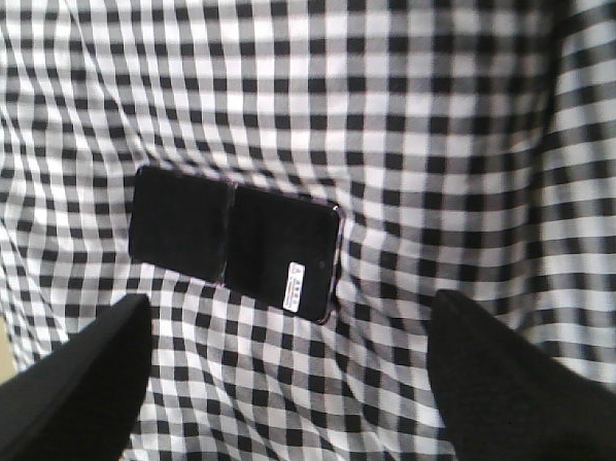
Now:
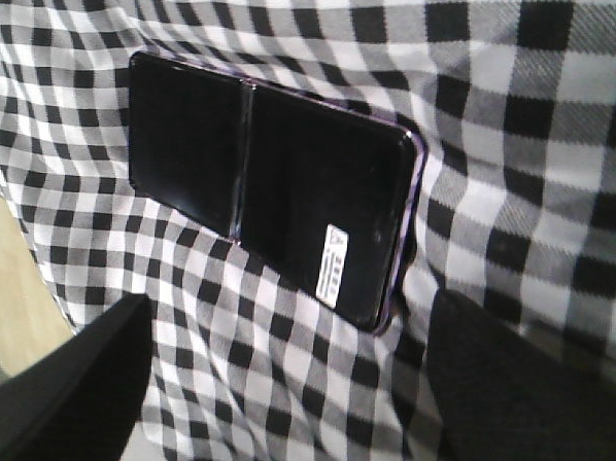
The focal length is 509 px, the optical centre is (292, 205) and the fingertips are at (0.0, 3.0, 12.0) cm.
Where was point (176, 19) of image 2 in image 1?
[188, 145]
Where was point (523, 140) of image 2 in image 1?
[390, 207]
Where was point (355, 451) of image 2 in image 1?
[315, 397]
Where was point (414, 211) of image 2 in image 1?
[340, 249]
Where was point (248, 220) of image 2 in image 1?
[231, 268]
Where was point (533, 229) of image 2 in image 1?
[398, 249]
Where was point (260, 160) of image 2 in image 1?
[240, 229]
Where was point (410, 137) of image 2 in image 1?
[336, 210]
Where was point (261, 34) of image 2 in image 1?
[253, 158]
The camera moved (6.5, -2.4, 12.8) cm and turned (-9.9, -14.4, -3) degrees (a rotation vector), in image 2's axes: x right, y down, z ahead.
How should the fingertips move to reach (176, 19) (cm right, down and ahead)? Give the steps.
In image 1: (188, 145)
Lens distortion: small
Corrected for the turn = (188, 145) rotated by (9.9, 14.4, 3) degrees = (322, 52)
Parallax in x = 322 − 176 = 146 px
Pixels from centre = 322 − 292 = 30 px
Depth = (focal length × move right − pixels from centre × move ahead) ÷ parallax = (509 × 6.5 − 30 × 12.8) ÷ 146 = (3308.5 − 384) ÷ 146 = 2924.5 ÷ 146 = 20.0 cm
Right of the camera = (x − centre x) × depth ÷ focal length = (176 − 292) × 20.0 ÷ 509 = -4.6 cm
Down from the camera = (y − centre y) × depth ÷ focal length = (19 − 205) × 20.0 ÷ 509 = -7.3 cm
From the fingertips = (right, down, depth) − fingertips = (-4.6, -7.3, 20.0) − (0.0, 3.0, 12.0) = (-4.6, -10.3, 8.0) cm
Between the fingers? no
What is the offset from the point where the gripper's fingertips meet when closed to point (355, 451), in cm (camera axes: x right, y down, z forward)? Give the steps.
In image 1: (315, 397)
Lens distortion: small
Corrected for the turn = (315, 397) rotated by (9.9, 14.4, 3) degrees = (435, 311)
Parallax in y = 311 − 451 = -140 px
Pixels from centre = 311 − 205 = 106 px
Depth = (focal length × move down − pixels from centre × move ahead) ÷ parallax = (509 × (-2.4) − 106 × 12.8) ÷ (-140) = (-1221.6 − 1356.8) ÷ (-140) = -2578.4 ÷ (-140) = 18.4 cm
Right of the camera = (x − centre x) × depth ÷ focal length = (355 − 292) × 18.4 ÷ 509 = 2.3 cm
Down from the camera = (y − centre y) × depth ÷ focal length = (451 − 205) × 18.4 ÷ 509 = 8.9 cm
From the fingertips = (right, down, depth) − fingertips = (2.3, 8.9, 18.4) − (0.0, 3.0, 12.0) = (2.3, 5.9, 6.4) cm
Between the fingers? no
